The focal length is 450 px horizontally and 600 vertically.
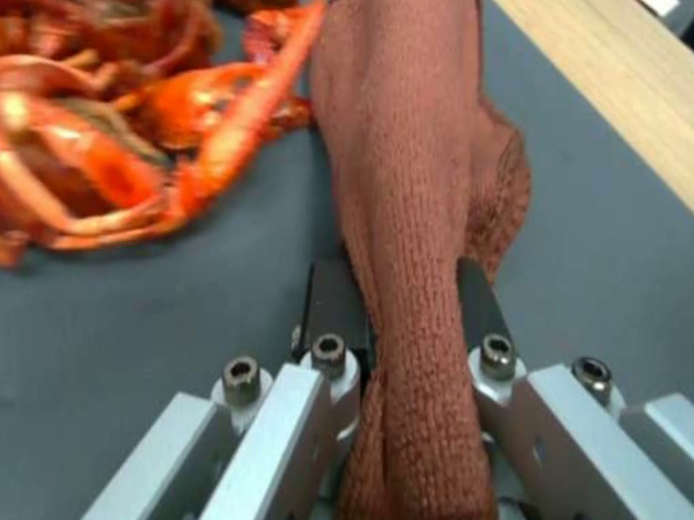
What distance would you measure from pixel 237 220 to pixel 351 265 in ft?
0.188

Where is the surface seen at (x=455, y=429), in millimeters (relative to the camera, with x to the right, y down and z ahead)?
(21, 24, 84)

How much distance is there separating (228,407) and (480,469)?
0.049 meters

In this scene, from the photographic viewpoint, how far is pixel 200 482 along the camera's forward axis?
75mm

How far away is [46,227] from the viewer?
12.7cm

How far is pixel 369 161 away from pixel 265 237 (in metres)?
0.057

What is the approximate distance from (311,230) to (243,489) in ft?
0.339

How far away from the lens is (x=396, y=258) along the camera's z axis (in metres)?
0.099

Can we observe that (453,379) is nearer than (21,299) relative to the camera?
Yes

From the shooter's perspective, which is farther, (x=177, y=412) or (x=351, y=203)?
(x=351, y=203)

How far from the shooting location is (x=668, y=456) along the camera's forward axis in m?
0.069

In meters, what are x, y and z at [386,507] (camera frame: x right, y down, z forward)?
(0.008, 0.037, 0.088)

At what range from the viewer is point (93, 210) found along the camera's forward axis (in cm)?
13.1

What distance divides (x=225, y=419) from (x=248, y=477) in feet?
0.065

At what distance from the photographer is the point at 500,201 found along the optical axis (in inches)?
6.14

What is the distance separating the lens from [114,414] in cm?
11.5

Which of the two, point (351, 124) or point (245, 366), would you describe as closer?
point (245, 366)

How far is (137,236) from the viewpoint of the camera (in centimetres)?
13.7

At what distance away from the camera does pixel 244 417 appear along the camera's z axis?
0.086 m

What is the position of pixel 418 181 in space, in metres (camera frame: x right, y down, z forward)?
(0.017, -0.014, 0.104)

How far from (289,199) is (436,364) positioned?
0.302ft
